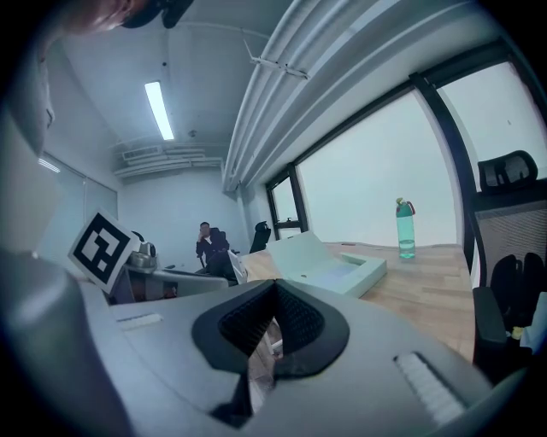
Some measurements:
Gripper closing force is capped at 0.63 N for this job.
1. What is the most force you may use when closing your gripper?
I may use at most 0.63 N when closing my gripper.
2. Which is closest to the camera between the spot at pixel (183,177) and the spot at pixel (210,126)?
the spot at pixel (210,126)
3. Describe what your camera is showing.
A wide-angle view of an office shows my dark gripper jaws in front of a wooden table with an open pale box and a bottle, with a person seated in the background and windows to the right.
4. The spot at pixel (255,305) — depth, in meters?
0.08 m
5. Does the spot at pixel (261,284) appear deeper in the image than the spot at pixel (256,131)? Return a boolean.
false
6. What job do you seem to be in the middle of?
I seem to be working with an open, pale box on a wooden table, perhaps opening or closing it.
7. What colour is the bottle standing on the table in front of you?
The bottle is green.
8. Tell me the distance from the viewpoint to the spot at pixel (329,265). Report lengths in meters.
0.58 m
